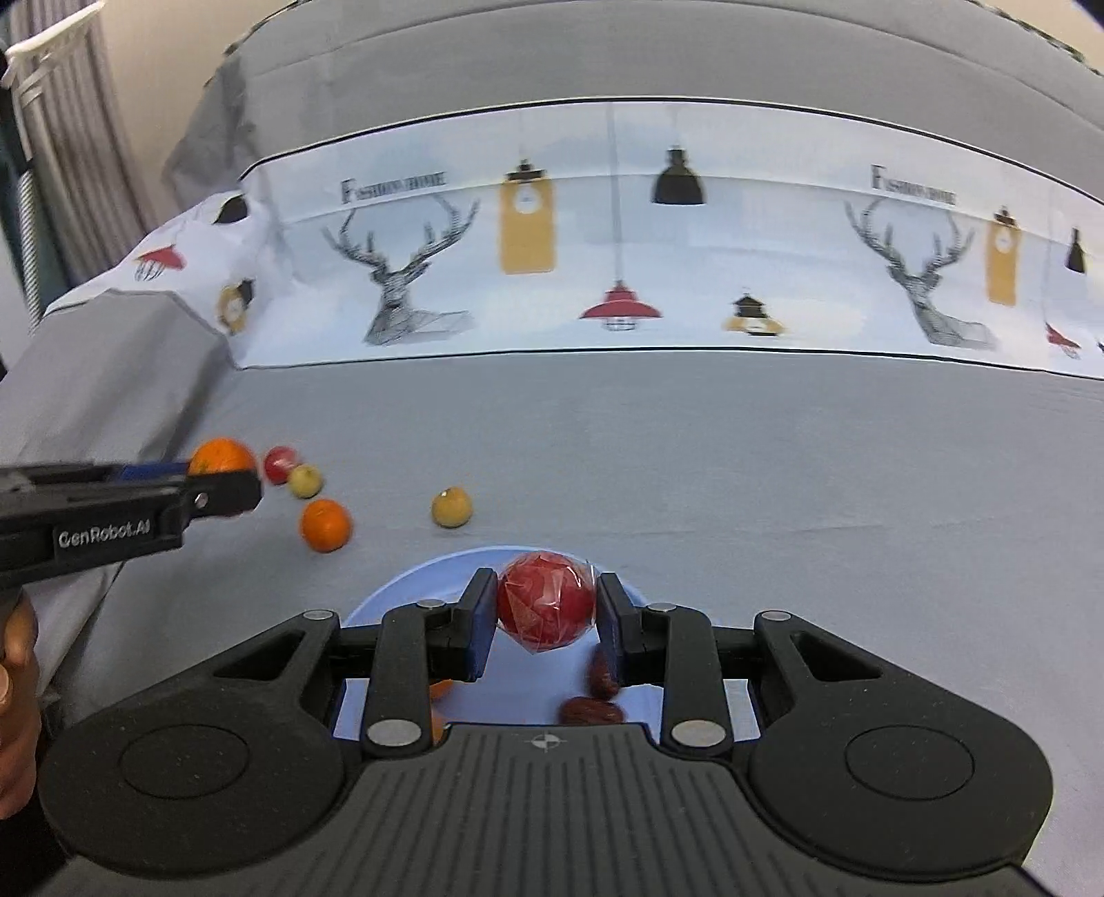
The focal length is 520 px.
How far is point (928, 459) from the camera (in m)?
0.330
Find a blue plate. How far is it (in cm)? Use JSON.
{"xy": [523, 689], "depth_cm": 25.7}
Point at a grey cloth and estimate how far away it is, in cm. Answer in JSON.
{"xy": [328, 70], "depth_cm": 43.5}
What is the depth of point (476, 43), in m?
0.420
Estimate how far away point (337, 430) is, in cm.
43.1
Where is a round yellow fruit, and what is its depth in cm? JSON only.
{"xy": [454, 502], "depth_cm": 33.7}
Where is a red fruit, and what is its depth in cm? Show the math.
Position in the image: (546, 593)
Opposite edges: (546, 552), (546, 650)
Size in pixels = 650 - 552 = 98 px
Actual size: about 2.8 cm
Distance = focal length * actual size / size in pixels = 520 * 2.8 / 98 = 14.9 cm
